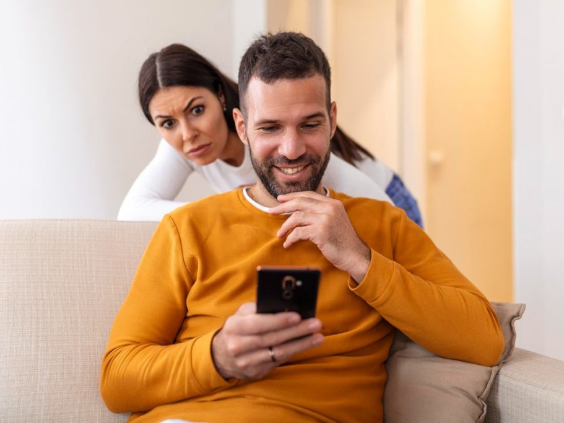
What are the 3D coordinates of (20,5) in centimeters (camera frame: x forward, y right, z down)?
(324, -124, -97)

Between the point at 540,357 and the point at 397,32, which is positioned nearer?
the point at 540,357

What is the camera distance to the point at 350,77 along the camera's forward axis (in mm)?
4194

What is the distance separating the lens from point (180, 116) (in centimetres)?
190

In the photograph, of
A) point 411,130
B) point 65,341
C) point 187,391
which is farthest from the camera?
point 411,130

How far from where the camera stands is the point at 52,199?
130 inches

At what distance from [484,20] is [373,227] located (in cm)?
356

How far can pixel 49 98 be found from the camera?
10.8 ft

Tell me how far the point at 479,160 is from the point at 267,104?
11.3ft

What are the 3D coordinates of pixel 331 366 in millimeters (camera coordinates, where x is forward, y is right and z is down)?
(1214, 88, 276)

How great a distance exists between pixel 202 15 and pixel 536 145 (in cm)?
197

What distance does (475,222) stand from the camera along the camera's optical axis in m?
4.46

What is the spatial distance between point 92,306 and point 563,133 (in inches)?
71.2

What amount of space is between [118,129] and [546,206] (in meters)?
2.07

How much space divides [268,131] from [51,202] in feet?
7.47

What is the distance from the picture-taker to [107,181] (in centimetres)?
341

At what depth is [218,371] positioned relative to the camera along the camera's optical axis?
1.08 meters

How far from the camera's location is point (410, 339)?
1.34m

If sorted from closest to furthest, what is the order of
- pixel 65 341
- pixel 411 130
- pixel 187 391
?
1. pixel 187 391
2. pixel 65 341
3. pixel 411 130

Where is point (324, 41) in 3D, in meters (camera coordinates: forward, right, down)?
(3.93, 0.24, -0.98)

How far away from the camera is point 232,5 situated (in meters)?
3.76

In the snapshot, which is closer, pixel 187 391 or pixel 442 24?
pixel 187 391
